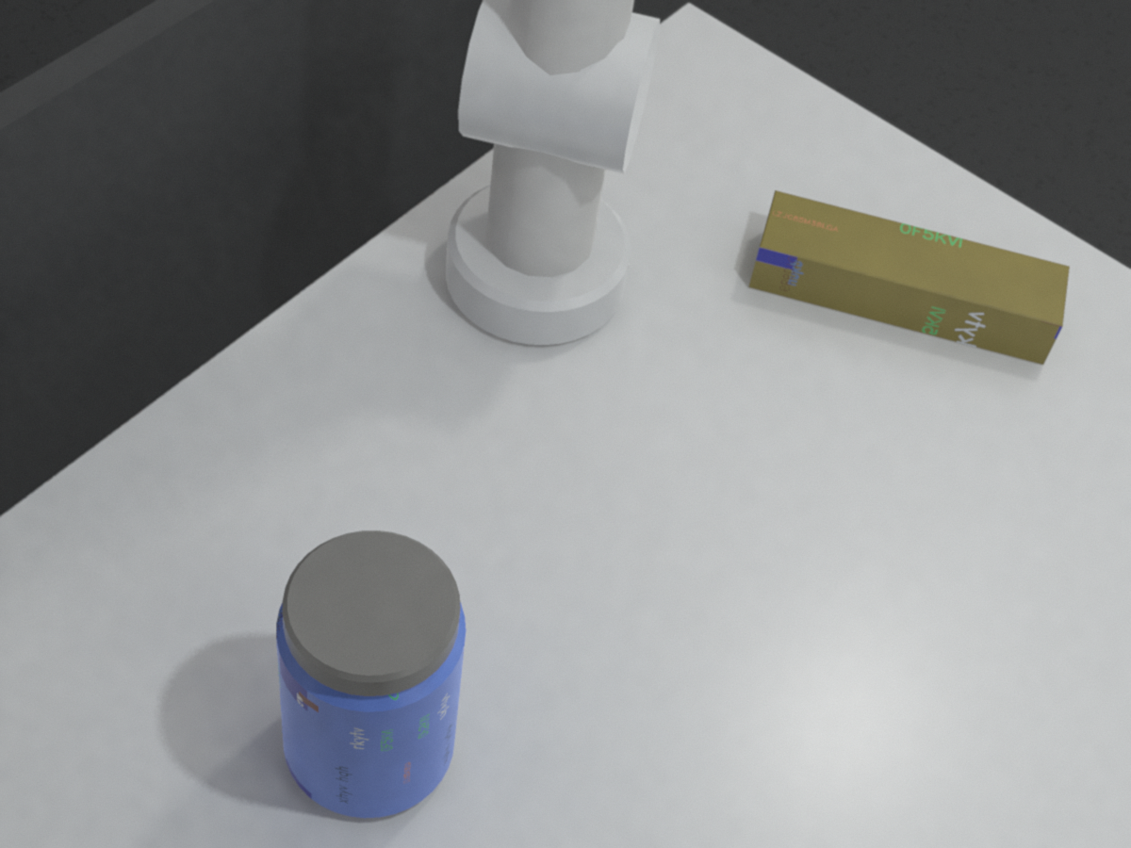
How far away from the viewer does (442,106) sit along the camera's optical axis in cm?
115.5

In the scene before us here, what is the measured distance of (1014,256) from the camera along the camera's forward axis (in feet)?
3.170

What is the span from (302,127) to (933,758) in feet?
1.699

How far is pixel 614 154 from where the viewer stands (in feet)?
2.725

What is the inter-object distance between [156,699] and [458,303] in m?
0.274

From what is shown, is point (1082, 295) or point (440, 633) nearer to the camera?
point (440, 633)

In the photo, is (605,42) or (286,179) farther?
(286,179)

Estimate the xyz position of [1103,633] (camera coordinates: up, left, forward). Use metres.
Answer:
(-0.104, -0.266, 0.863)

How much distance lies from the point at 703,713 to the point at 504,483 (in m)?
0.157

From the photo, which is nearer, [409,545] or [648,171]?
[409,545]

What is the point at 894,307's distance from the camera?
96.1 centimetres

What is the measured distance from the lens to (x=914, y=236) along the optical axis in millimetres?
968

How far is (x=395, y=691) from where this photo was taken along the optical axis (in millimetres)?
679

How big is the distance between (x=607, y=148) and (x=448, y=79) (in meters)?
0.341

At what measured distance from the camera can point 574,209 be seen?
2.911ft

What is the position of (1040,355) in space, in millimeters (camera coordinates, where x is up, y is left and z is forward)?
(38, -261, 960)

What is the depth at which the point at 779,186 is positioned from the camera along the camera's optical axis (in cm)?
103.2
